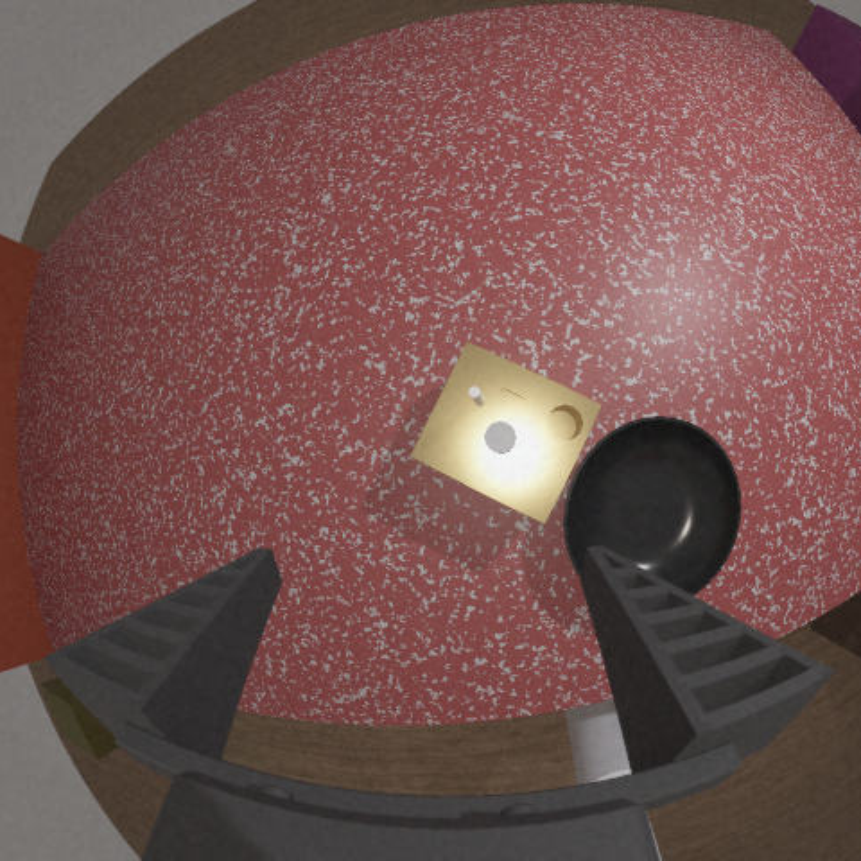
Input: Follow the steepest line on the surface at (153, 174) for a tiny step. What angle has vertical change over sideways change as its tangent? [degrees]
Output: 0
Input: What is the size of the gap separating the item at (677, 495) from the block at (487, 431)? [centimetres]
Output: 0.7
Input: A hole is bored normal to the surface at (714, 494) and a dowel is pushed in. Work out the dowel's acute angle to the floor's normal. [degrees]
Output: 47
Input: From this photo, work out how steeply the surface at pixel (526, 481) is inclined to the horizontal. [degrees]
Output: 0
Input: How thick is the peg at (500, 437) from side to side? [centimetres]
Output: 2.1
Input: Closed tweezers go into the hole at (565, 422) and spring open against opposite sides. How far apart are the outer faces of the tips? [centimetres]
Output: 2.6
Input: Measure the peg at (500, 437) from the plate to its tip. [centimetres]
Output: 2.9
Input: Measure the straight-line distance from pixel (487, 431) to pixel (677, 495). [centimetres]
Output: 20.2
